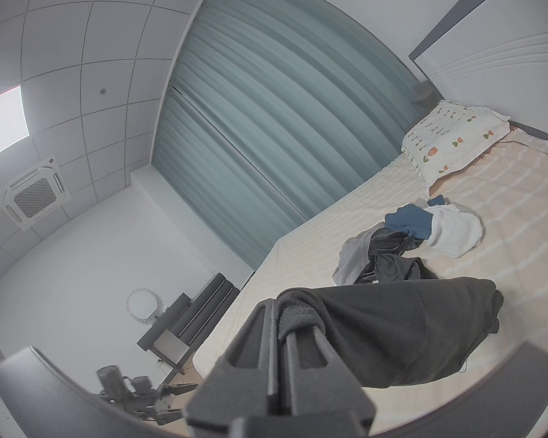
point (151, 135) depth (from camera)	236 cm
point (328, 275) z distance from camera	76 cm
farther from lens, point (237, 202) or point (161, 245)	point (161, 245)
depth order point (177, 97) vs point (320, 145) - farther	point (177, 97)
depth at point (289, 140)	164 cm
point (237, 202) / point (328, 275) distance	189 cm
